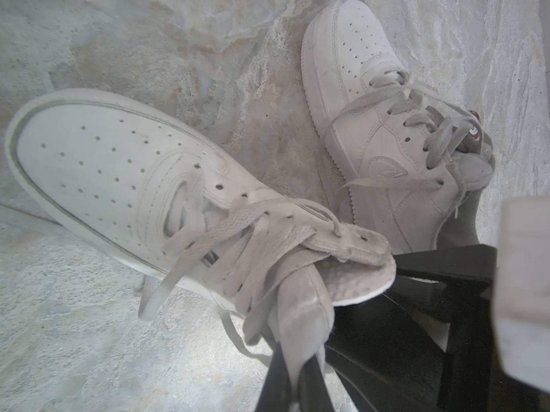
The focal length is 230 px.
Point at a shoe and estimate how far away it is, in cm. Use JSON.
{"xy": [407, 146], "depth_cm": 17.6}
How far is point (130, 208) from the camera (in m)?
0.140
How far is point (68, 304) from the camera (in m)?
0.162
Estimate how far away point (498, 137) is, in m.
0.370
